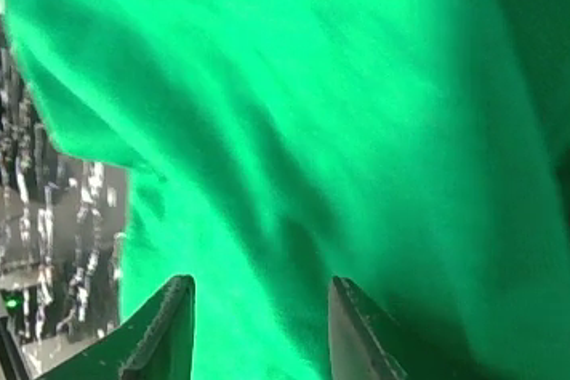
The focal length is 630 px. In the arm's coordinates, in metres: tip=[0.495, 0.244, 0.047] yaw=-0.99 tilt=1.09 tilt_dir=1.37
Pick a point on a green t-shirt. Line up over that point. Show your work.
Green t-shirt: at (437, 60)
Where the gripper would land: (284, 283)
Error right in the image ≈ 0.049 m
Error up in the image ≈ 0.051 m
Image right, in the arm's axes = (cos(yaw), sin(yaw)) = (cos(-0.99), sin(-0.99)) = (0.549, -0.836)
Image up, in the arm's axes = (-sin(yaw), cos(yaw)) = (0.836, 0.549)
Move = error right × image right + error up × image up = 0.049 × (0.549, -0.836) + 0.051 × (0.836, 0.549) = (0.070, -0.013) m
Goal = tip + move = (0.495, 0.244) + (0.070, -0.013) = (0.565, 0.231) m
Length of the move = √(0.070² + (-0.013)²) = 0.071 m
Lined up before the move (within 0.02 m)? 0.071 ≥ 0.02, so no
